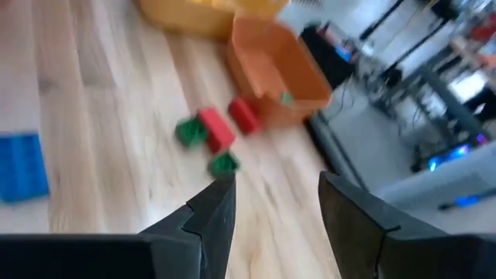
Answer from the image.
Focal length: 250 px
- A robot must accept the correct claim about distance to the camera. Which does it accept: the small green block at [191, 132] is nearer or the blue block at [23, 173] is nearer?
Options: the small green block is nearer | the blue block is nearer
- the blue block is nearer
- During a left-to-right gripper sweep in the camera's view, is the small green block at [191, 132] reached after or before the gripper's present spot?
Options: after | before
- before
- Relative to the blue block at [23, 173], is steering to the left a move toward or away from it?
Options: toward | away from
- toward
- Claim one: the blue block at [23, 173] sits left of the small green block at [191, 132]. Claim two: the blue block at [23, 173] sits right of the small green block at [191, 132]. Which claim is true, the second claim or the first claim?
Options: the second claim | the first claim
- the first claim
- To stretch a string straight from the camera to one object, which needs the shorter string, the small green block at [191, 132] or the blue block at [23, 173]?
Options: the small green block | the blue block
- the blue block
